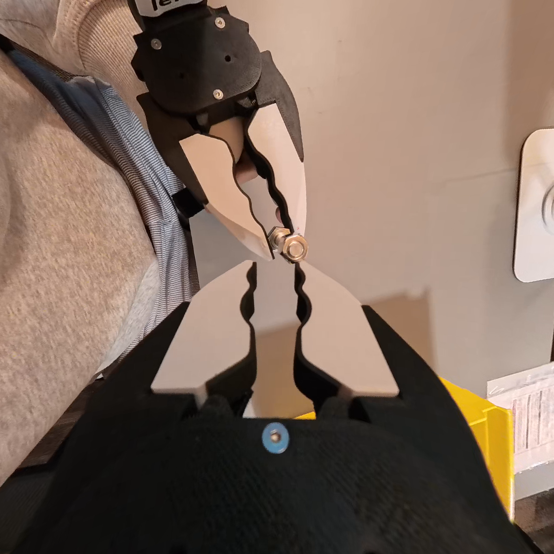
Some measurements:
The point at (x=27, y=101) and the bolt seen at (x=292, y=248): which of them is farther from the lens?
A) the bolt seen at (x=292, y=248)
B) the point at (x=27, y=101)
B
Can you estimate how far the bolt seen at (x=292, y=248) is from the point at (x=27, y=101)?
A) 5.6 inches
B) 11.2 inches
B
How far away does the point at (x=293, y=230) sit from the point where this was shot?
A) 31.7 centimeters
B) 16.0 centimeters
B
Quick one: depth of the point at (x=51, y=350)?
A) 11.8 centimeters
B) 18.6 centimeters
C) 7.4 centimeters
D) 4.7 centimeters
B
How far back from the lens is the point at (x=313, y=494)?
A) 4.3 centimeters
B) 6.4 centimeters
A
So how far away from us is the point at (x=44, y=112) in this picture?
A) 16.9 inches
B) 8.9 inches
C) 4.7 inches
B
